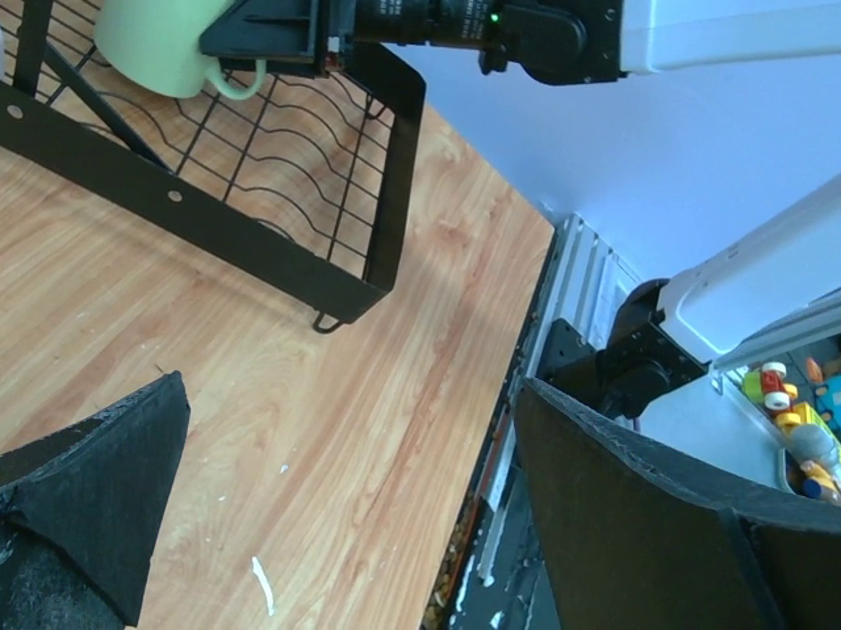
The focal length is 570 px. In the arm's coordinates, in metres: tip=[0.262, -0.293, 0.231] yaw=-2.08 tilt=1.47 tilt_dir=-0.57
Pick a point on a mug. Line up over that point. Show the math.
Mug: at (146, 29)
Spot straight below the gripper: (150, 535)
Error right in the image: about -0.081 m
Error up in the image: about 0.286 m
Image right, in the arm's axes = (cos(yaw), sin(yaw)) = (cos(-2.08), sin(-2.08)) = (-0.487, -0.873)
Image up, in the arm's axes = (-sin(yaw), cos(yaw)) = (0.873, -0.487)
Move = error right * image right + error up * image up = -0.081 * (-0.487, -0.873) + 0.286 * (0.873, -0.487) = (0.289, -0.069) m
Goal = tip + move = (0.262, -0.293) + (0.289, -0.069) = (0.551, -0.362) m
Length of the move = sqrt(0.289^2 + (-0.069)^2) = 0.297 m
Lined up already (within 0.02 m)? 0.297 >= 0.02, so no
